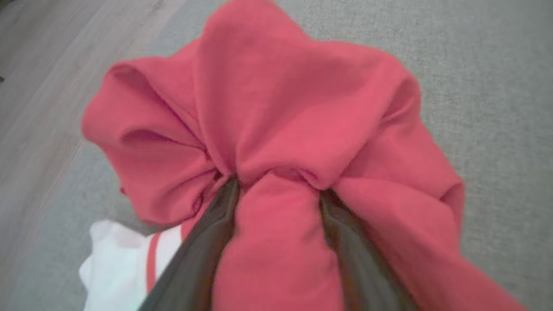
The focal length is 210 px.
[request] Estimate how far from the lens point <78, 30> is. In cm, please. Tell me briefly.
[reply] Looks like 82.6 cm.
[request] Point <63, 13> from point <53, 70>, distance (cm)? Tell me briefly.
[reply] approx 33.5 cm
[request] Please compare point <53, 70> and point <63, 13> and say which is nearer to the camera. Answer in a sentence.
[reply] Point <53, 70> is closest.
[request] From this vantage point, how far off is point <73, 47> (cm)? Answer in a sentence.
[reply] I'd say 79.3 cm.
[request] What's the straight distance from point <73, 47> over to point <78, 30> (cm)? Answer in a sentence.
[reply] My estimate is 9.2 cm.
